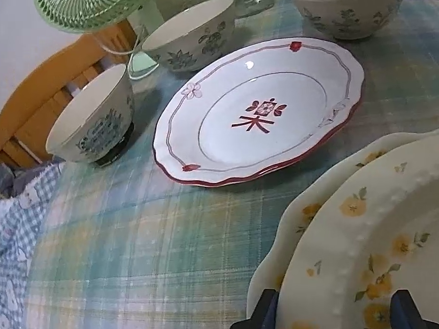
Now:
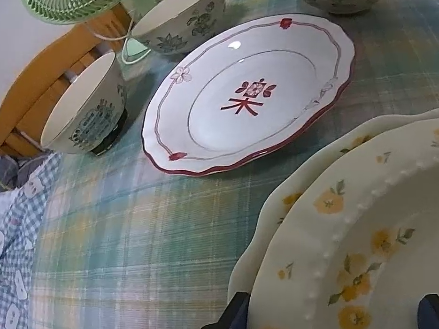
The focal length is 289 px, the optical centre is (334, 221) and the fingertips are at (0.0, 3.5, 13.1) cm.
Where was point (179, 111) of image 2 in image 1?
[190, 125]
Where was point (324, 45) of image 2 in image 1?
[333, 68]
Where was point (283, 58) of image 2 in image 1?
[293, 79]
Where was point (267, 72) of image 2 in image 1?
[277, 92]
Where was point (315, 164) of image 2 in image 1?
[333, 176]
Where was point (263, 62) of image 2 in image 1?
[272, 82]
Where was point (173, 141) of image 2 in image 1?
[185, 154]
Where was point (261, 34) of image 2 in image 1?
[271, 55]
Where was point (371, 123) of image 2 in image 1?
[383, 140]
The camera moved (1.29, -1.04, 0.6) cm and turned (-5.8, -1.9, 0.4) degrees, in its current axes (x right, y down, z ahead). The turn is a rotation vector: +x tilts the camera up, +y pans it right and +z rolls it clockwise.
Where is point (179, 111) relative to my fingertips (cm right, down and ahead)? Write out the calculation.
In image 1: (190, 125)
Lens distortion: too large to triangulate
Depth ≈ 21.1 cm
Right of the camera ≈ -13.3 cm
Down from the camera ≈ -9.5 cm
From the fingertips = (right, down, depth) - fingertips = (-13.3, -9.5, 21.1) - (0.0, 3.5, 13.1) = (-13.3, -13.0, 8.0) cm
If I closed now, would that point be between the fingertips? no
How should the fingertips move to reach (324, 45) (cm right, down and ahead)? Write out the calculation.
In image 1: (333, 68)
Lens distortion: significant, but it mostly cancels in the depth
With the camera's turn undone = (333, 68) rotated by (5.8, 1.9, -0.4) degrees = (342, 28)
Parallax in x = 342 - 324 = 18 px
Pixels from centre = 342 - 334 = 8 px
Depth = (focal length × move right - pixels from centre × move ahead) / parallax = (289 × 1.29 - 8 × 0.6) / 18 = (372.81 - 4.8) / 18 = 368.01 / 18 = 20.4 cm
Right of the camera ≈ -0.8 cm
Down from the camera ≈ -14.3 cm
From the fingertips = (right, down, depth) - fingertips = (-0.8, -14.3, 20.4) - (0.0, 3.5, 13.1) = (-0.8, -17.8, 7.3) cm
If I closed now, would that point be between the fingertips? no
